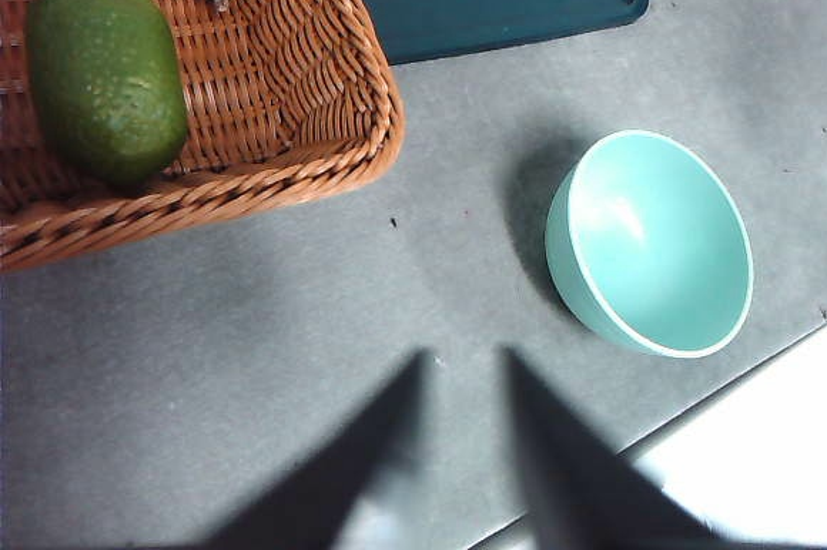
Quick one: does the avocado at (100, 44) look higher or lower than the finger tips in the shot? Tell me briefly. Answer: In the shot, the avocado at (100, 44) appears higher than the finger tips.
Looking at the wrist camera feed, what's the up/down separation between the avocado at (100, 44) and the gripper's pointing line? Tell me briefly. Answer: Moving 4.5 cm up aligns it.
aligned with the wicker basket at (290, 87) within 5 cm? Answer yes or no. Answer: No.
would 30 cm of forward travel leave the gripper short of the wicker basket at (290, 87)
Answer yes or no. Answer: No.
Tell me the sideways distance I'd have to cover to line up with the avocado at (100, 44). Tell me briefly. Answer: 12.8 cm left to line up with the avocado at (100, 44).
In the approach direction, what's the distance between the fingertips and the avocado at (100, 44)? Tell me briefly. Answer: Roughly 12.6 cm.
